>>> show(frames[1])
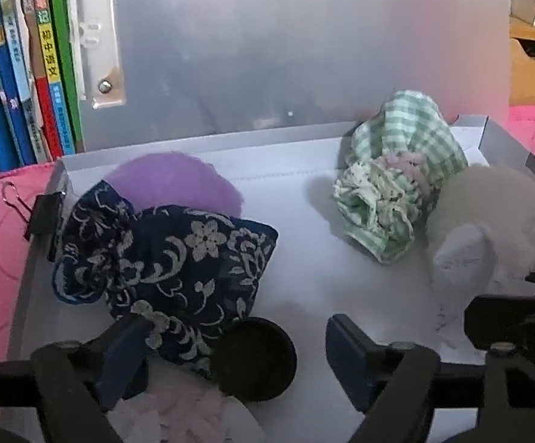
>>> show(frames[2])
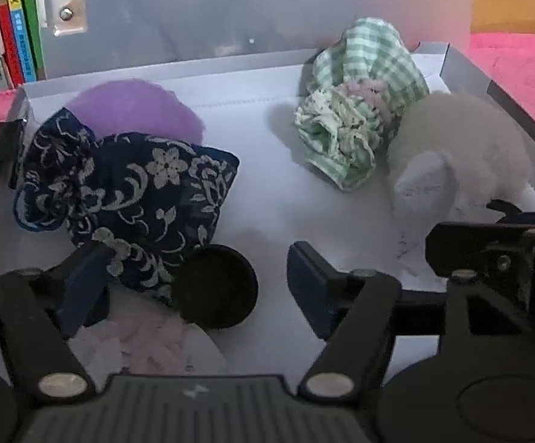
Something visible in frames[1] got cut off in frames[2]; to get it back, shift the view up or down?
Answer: up
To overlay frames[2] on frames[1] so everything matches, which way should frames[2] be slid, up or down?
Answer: down
